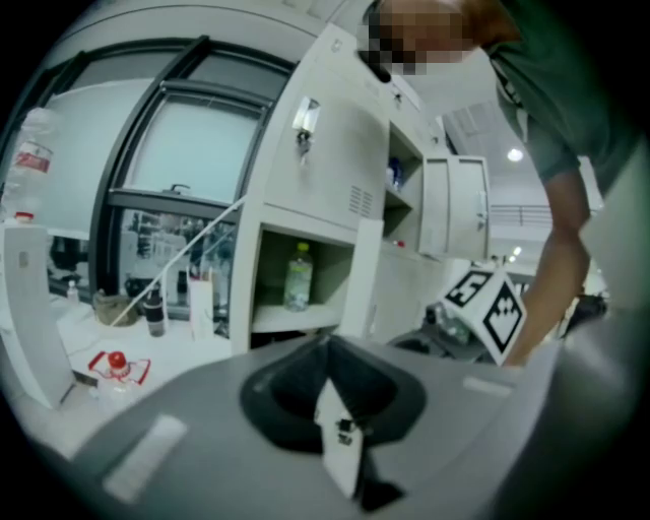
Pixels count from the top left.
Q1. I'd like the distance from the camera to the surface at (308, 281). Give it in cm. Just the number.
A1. 40.5

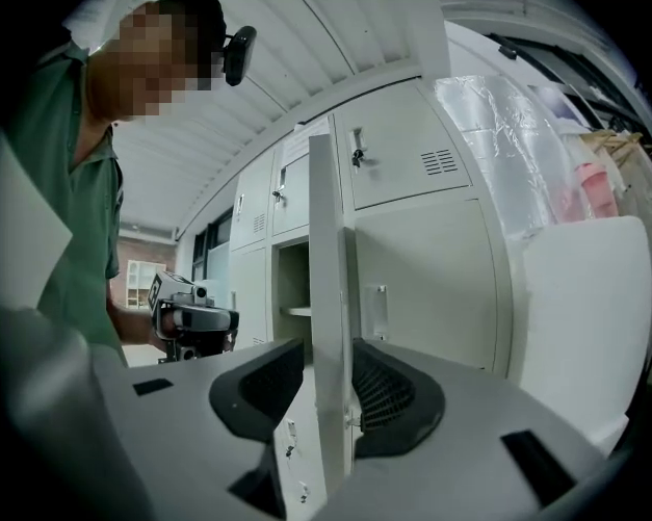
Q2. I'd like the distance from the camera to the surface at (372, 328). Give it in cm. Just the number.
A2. 29.9

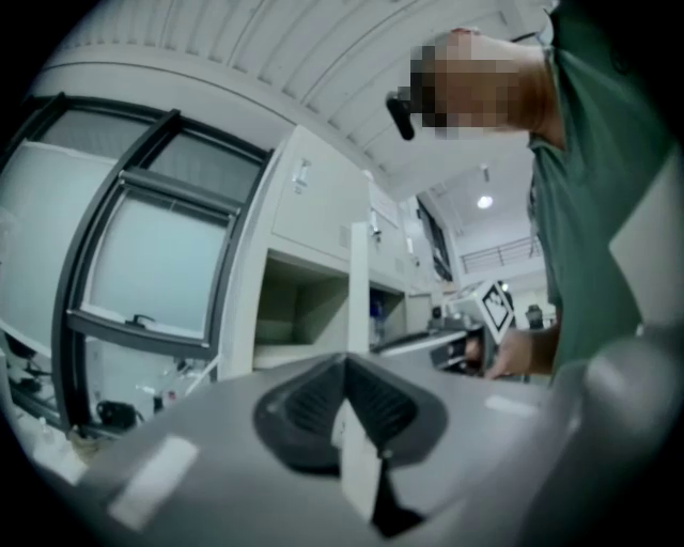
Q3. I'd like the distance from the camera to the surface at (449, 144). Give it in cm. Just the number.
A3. 114.4

